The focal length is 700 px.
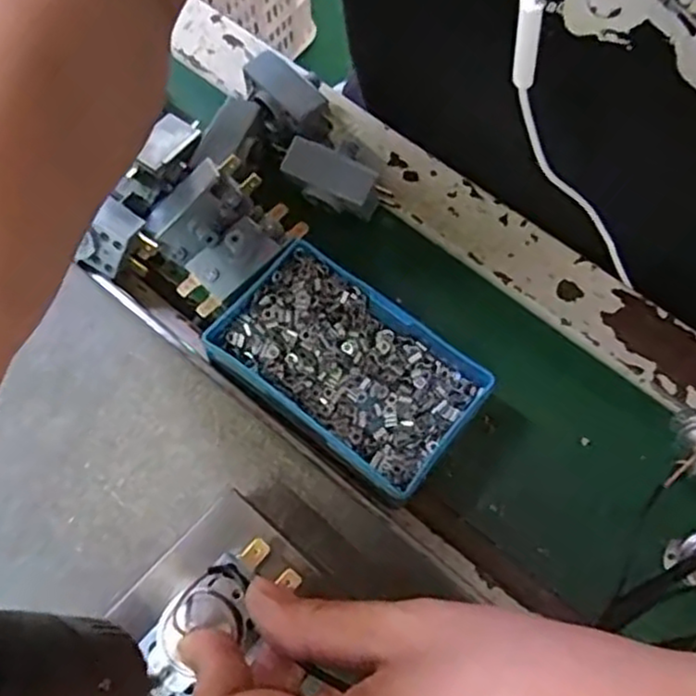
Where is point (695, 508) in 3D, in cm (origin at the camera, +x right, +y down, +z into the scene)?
(14.9, 6.9, 29.9)

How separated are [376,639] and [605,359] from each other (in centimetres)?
19.6

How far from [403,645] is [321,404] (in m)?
0.149

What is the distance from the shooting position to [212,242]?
33.2 cm

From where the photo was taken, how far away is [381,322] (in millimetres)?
329

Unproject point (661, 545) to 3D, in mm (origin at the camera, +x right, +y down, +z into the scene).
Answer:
(134, 85, 299)

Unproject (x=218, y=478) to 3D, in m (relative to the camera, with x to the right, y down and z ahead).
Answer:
(-0.053, 0.053, 0.285)

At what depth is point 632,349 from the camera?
12.99 inches

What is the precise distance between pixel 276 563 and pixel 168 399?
0.092m

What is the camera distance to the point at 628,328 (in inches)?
13.17

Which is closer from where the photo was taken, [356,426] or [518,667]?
[518,667]

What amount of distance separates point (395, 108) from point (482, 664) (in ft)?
0.924

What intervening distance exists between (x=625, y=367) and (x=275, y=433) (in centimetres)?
16.5

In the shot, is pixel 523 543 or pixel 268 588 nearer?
pixel 268 588

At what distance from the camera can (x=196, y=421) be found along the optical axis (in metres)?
0.295

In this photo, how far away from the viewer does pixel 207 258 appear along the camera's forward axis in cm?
33.1

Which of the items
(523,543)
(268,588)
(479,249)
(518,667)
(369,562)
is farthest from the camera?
(479,249)

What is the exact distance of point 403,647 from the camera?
17.9 centimetres

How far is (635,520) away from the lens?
12.00 inches

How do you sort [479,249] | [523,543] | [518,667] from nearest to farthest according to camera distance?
1. [518,667]
2. [523,543]
3. [479,249]

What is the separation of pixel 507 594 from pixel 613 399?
10.2 cm

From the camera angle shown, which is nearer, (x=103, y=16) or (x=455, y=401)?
(x=103, y=16)

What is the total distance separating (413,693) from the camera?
0.162 m
